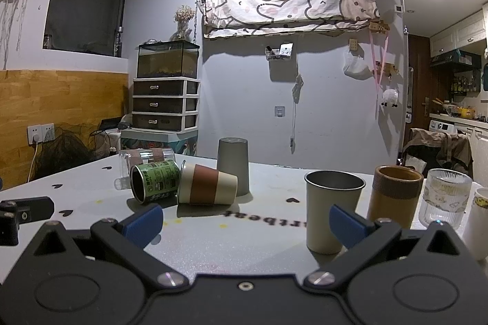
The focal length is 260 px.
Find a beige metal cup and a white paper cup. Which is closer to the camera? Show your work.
Beige metal cup: pixel (203, 185), depth ≈ 44.3 cm
White paper cup: pixel (320, 197), depth ≈ 30.5 cm
Comparison: 30.5 < 44.3
Closer to the camera: white paper cup
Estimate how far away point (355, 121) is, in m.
1.240
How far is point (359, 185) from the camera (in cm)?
32.2
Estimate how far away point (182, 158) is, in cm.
80.2
